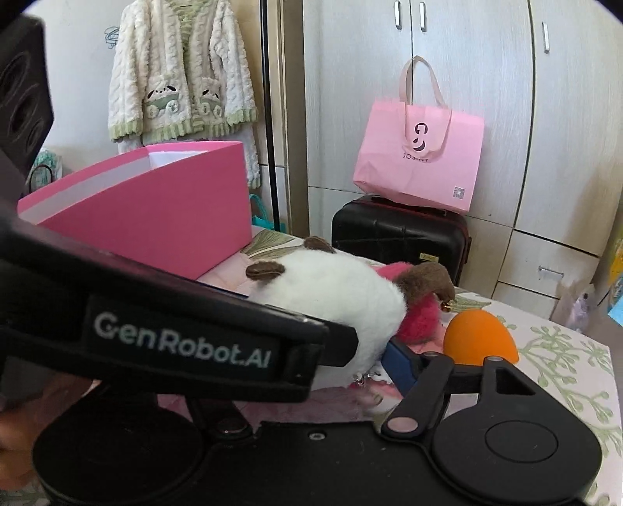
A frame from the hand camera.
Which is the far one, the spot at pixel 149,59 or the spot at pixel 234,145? Comparing how far the spot at pixel 149,59 and the spot at pixel 234,145 are from the camera, the farther is the spot at pixel 149,59.
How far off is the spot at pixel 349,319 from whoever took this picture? The distance from the camera to the spot at pixel 349,319 is 0.115 m.
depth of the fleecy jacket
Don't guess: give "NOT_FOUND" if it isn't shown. Looking through the camera, the fleecy jacket is about 0.716 m away.
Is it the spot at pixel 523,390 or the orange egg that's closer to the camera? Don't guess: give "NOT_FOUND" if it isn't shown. Looking at the spot at pixel 523,390 and the orange egg, the camera sits closer to the spot at pixel 523,390.
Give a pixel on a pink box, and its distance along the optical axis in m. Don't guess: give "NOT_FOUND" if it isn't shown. 155,210, 0.192 m
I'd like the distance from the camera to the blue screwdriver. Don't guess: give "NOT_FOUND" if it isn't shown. NOT_FOUND
